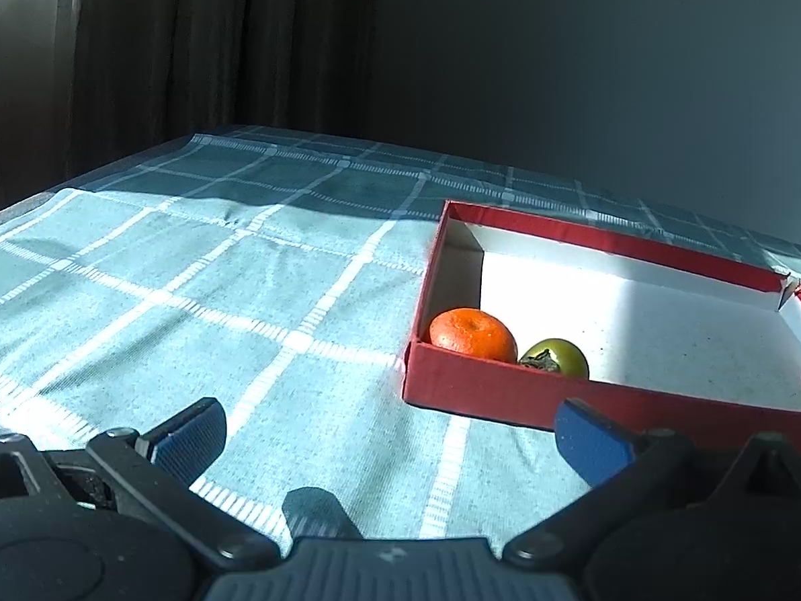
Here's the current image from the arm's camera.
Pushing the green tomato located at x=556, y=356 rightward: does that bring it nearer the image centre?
no
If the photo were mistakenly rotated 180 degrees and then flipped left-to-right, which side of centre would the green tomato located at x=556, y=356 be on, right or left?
right
